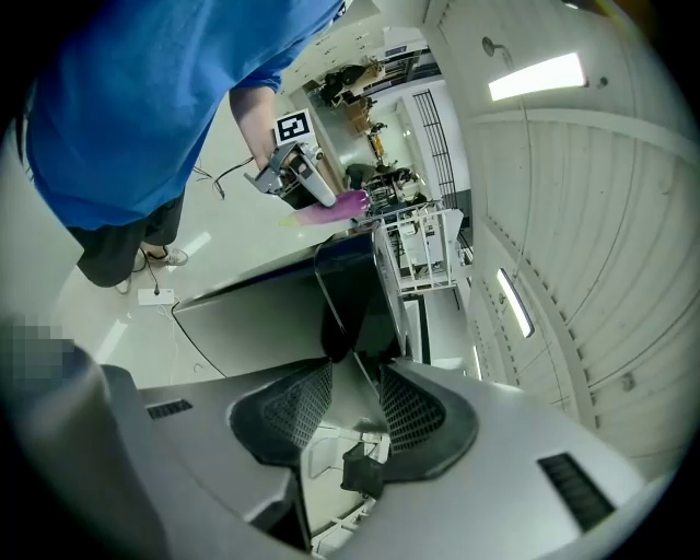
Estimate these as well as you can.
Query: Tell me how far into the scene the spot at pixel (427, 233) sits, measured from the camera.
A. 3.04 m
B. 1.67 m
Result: A
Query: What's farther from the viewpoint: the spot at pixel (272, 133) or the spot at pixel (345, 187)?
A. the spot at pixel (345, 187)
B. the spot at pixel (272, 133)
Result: A
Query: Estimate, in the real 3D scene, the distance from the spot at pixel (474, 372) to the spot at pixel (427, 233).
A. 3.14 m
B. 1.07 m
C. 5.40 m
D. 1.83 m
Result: C
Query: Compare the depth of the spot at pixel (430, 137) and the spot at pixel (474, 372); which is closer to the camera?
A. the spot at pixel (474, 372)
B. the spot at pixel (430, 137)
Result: A
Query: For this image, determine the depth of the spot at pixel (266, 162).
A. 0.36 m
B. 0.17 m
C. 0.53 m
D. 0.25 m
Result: D
